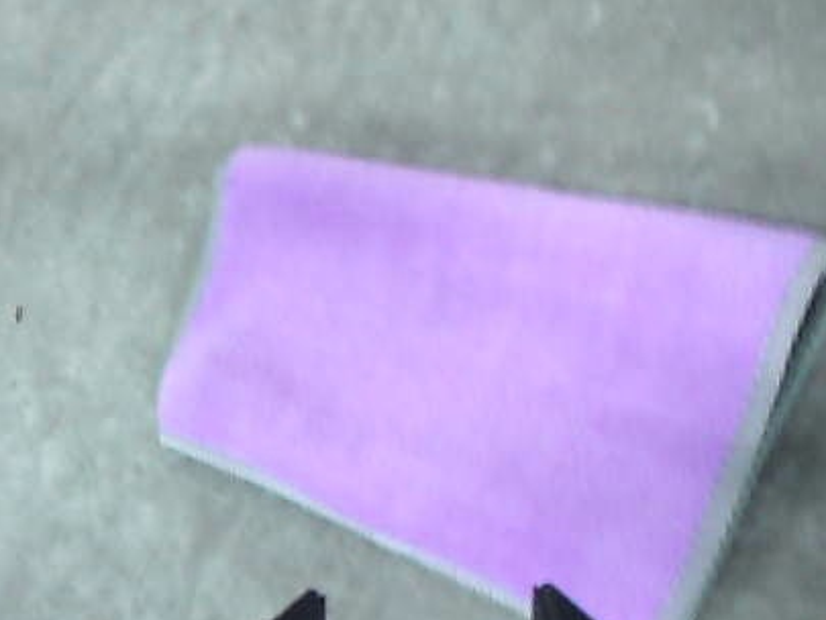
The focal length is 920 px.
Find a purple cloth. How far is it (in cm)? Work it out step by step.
Position in the image: (519, 382)
Edges: (398, 546), (541, 191)
Size in the image = sqrt((541 - 398)^2 + (546 - 191)^2) = 383 px
Actual size ≈ 11.8 cm
Depth = focal length * actual size / size in the image = 920 * 11.8 / 383 = 28.3 cm
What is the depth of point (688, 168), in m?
0.276
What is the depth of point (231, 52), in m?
0.421
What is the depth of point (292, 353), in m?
0.329
